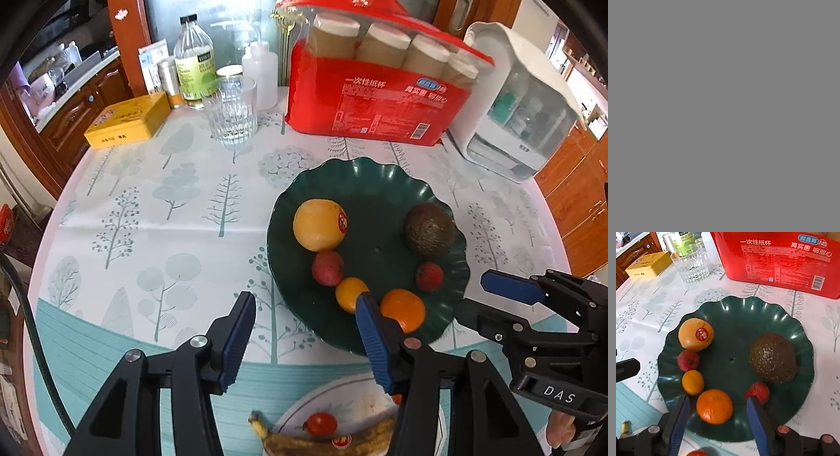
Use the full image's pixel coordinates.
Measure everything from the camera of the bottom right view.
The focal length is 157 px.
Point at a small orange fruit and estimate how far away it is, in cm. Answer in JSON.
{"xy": [693, 382], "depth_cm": 21.5}
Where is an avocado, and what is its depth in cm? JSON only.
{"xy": [772, 358], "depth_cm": 17.8}
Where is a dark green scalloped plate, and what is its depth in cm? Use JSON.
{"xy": [791, 413], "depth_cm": 17.1}
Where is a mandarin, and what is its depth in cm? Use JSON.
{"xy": [714, 406], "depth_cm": 18.0}
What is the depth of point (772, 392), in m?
0.205
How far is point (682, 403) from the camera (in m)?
0.103
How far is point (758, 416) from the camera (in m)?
0.091
